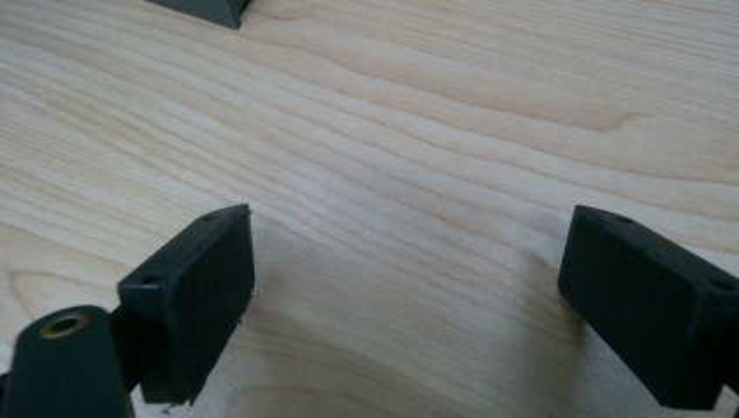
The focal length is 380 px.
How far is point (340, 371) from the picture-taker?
0.305 ft

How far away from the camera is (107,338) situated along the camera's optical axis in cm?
5.2

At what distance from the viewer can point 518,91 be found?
133 mm

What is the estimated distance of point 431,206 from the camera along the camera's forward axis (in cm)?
11.3

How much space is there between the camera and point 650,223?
108 mm

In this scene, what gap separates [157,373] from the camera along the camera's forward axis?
0.062m

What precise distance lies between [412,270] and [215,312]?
0.052m

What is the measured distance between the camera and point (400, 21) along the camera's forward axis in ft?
0.504

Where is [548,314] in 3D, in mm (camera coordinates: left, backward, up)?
(-46, -97, -27)

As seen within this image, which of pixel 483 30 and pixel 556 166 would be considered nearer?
pixel 556 166

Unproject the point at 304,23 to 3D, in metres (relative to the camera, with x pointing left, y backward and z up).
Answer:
(0.027, -0.156, 0.076)

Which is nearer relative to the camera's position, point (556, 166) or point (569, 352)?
point (569, 352)

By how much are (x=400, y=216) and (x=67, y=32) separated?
16.5 cm

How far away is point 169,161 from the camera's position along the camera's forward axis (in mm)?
126

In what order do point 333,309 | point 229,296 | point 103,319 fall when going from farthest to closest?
point 333,309
point 229,296
point 103,319

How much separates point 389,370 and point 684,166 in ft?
0.357

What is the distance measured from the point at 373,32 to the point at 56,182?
0.409ft

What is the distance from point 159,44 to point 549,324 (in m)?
0.173

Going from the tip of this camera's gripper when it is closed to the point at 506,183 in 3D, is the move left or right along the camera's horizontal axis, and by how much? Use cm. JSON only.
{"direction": "right", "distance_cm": 3.3}

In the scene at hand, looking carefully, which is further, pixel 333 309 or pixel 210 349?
pixel 333 309

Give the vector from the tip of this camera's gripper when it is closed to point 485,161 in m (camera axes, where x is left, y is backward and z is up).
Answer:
(-0.028, -0.008, 0.022)

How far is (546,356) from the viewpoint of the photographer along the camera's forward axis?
0.304 feet

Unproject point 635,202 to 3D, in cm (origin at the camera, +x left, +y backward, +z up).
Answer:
(-7.9, -11.1, 0.2)

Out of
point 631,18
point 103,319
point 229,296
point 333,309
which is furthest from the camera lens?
point 631,18

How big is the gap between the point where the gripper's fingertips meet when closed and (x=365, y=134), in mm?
36

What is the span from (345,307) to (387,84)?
0.267 ft

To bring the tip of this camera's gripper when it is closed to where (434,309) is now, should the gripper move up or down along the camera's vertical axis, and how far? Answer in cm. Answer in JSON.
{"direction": "down", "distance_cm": 2.0}
